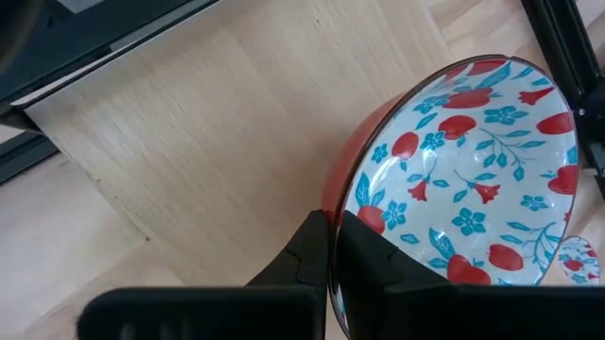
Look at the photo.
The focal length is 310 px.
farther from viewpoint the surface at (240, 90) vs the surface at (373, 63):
The surface at (373, 63)
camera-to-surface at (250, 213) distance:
14.2 cm
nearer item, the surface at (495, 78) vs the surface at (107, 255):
The surface at (495, 78)
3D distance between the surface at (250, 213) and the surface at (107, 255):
17.7 cm
